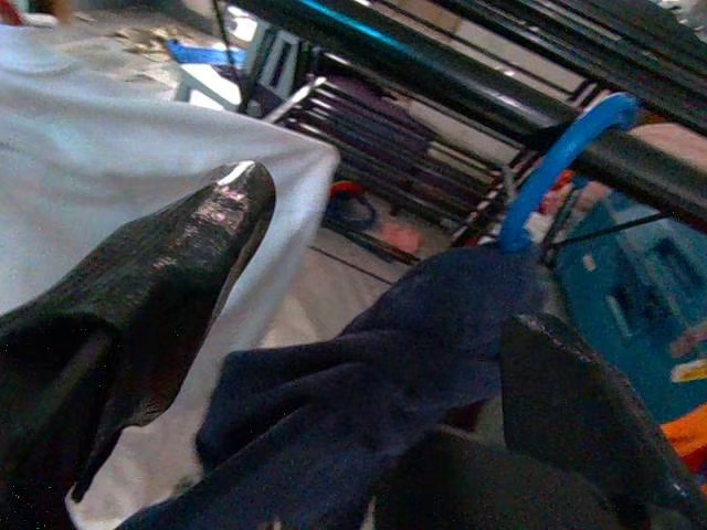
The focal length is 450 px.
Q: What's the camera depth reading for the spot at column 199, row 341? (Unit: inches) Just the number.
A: 2.8
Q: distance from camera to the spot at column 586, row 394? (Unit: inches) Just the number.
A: 2.9
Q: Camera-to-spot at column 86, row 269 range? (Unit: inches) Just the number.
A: 2.4
